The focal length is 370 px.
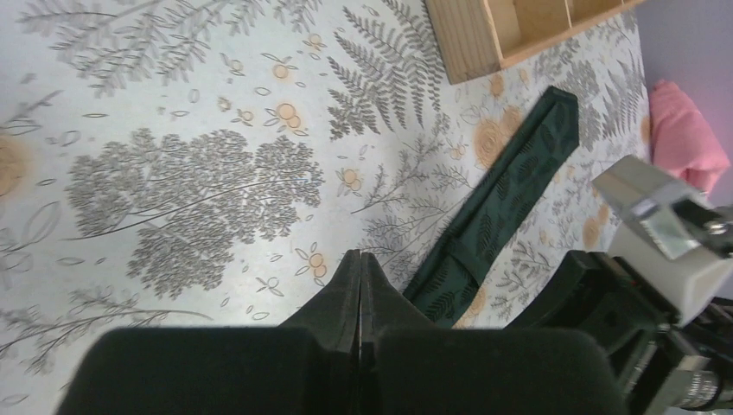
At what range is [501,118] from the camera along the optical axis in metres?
0.348

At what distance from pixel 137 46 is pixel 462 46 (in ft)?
0.709

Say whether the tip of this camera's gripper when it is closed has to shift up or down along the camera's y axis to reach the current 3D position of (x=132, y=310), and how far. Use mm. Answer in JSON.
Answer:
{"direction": "down", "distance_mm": 31}

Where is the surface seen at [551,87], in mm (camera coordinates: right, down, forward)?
(191, -129, 384)

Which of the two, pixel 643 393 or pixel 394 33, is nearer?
pixel 643 393

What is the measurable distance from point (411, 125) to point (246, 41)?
0.131m

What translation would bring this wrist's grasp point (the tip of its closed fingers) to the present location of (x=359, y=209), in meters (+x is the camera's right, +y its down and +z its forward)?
(-0.004, -0.020, 0.112)

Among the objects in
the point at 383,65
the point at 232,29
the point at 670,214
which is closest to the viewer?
the point at 670,214

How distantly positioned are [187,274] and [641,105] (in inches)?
24.57

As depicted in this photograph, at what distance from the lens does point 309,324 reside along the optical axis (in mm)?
77

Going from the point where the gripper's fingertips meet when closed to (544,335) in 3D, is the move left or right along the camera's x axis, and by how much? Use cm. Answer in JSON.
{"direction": "right", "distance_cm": 1.8}

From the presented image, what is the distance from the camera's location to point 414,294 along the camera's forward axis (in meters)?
0.286

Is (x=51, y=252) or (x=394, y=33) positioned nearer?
(x=51, y=252)

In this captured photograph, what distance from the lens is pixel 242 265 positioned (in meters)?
0.216

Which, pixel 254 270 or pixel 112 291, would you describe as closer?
pixel 112 291

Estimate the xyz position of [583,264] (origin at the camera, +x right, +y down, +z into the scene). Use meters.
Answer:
(0.120, 0.030, 0.206)

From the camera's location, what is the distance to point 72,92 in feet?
0.555

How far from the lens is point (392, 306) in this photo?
3.54 inches

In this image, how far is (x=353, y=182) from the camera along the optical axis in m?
0.258

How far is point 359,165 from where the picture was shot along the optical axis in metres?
0.260

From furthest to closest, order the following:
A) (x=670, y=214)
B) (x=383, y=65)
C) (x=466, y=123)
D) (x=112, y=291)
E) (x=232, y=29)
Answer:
(x=466, y=123) > (x=383, y=65) > (x=232, y=29) > (x=112, y=291) > (x=670, y=214)

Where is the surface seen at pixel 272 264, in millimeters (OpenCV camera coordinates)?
(-58, 33, 227)

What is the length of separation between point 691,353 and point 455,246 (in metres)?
0.163

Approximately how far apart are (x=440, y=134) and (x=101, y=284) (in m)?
0.247

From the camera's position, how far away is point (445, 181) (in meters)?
0.309

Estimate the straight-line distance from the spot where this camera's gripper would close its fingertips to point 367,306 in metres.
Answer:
0.060
